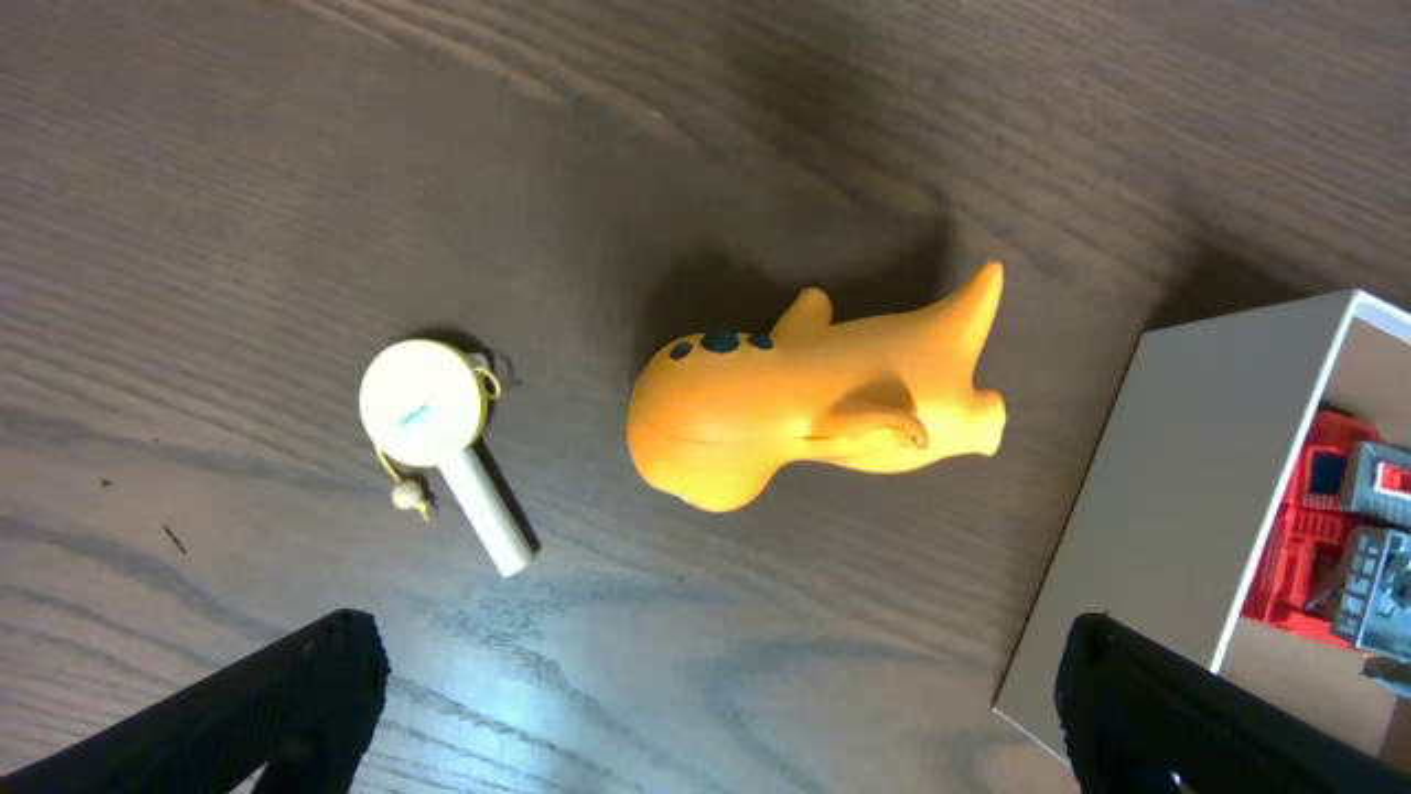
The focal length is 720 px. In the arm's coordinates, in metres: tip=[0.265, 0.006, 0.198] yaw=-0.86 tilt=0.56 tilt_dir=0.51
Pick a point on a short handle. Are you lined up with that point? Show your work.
Short handle: at (464, 470)
Spot straight below the gripper: (645, 520)
Error right in the picture ~ -0.072 m
Error up in the picture ~ 0.020 m
Picture right, in the arm's axes = (cos(yaw), sin(yaw)) = (cos(-0.86), sin(-0.86)) = (0.652, -0.758)
Picture up, in the arm's axes = (-sin(yaw), cos(yaw)) = (0.758, 0.652)
Move = error right * picture right + error up * picture up = -0.072 * (0.652, -0.758) + 0.020 * (0.758, 0.652) = (-0.032, 0.068) m
Goal = tip + move = (0.265, 0.006) + (-0.032, 0.068) = (0.233, 0.074) m
Length of the move = sqrt((-0.032)**2 + 0.068**2) = 0.075 m
Lined up (within 0.02 m)? 0.075 >= 0.02, so no
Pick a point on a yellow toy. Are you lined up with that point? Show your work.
Yellow toy: at (849, 395)
Spot straight below the gripper: (645, 520)
Error right in the picture ~ 0.067 m
Error up in the picture ~ 0.048 m
Picture right, in the arm's axes = (cos(yaw), sin(yaw)) = (cos(-0.86), sin(-0.86)) = (0.652, -0.758)
Picture up, in the arm's axes = (-sin(yaw), cos(yaw)) = (0.758, 0.652)
Move = error right * picture right + error up * picture up = 0.067 * (0.652, -0.758) + 0.048 * (0.758, 0.652) = (0.080, -0.019) m
Goal = tip + move = (0.265, 0.006) + (0.080, -0.019) = (0.345, -0.013) m
Length of the move = sqrt(0.080**2 + (-0.019)**2) = 0.082 m
Lined up (within 0.02 m)? 0.082 >= 0.02, so no
